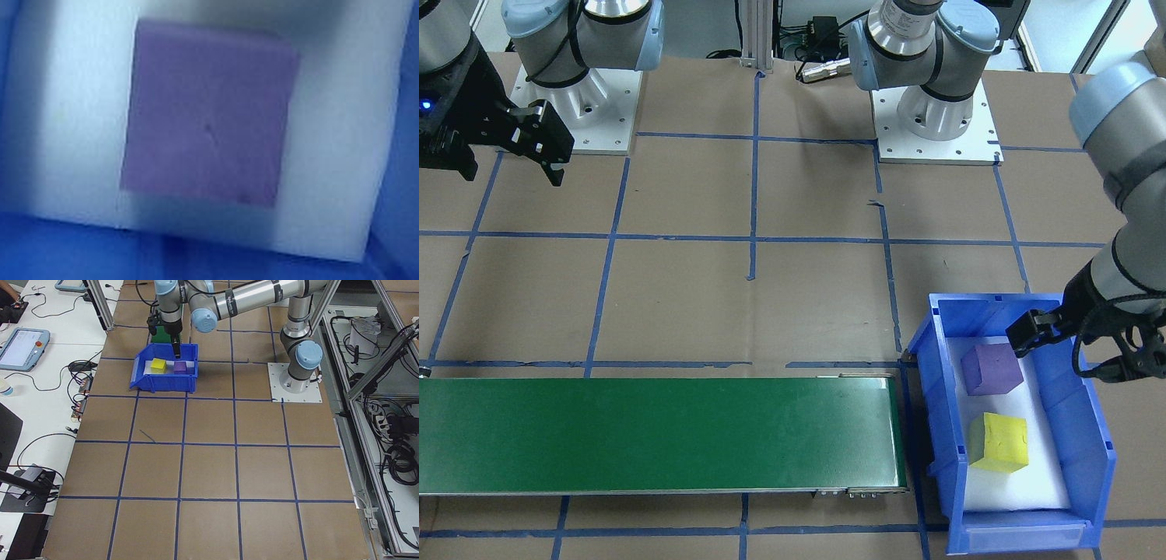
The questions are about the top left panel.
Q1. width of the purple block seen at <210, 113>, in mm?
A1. 58 mm

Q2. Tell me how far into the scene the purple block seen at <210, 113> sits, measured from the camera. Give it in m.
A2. 0.287 m

